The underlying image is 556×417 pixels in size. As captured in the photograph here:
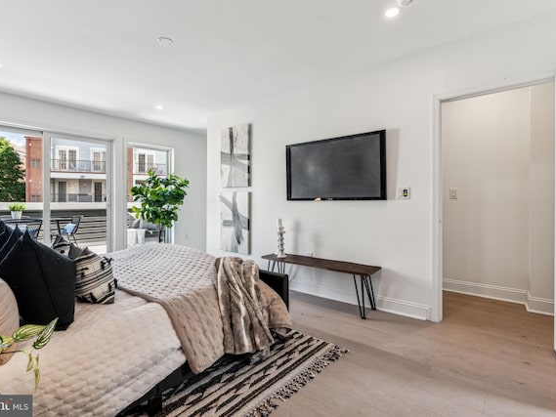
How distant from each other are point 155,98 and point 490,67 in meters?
3.81

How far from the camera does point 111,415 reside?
129cm

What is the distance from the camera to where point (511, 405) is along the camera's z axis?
1.61m

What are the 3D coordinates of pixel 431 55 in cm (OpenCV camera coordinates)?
(144, -144, 274)

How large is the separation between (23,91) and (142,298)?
12.3ft

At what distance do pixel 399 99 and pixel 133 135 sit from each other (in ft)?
14.2

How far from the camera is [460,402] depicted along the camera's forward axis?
1.63 metres

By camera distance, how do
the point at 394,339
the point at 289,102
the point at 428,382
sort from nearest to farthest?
the point at 428,382 < the point at 394,339 < the point at 289,102

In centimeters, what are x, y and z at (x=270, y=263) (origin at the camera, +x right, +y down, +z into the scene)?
(-10, 73, 389)

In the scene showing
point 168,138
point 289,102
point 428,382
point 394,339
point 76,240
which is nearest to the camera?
point 428,382

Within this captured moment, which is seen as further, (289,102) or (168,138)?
(168,138)

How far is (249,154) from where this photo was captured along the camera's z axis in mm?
4234

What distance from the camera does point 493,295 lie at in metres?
3.35

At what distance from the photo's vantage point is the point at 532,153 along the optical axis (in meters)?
2.94

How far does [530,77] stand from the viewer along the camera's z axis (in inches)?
90.0

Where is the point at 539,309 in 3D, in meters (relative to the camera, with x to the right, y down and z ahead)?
(2.58, 0.99, 2.88)

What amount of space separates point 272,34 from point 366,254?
2.31 meters

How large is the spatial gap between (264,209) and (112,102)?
104 inches

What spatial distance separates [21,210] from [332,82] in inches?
176

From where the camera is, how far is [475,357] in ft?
6.85

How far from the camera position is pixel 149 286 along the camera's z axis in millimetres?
1898

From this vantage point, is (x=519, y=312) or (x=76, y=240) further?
(x=76, y=240)
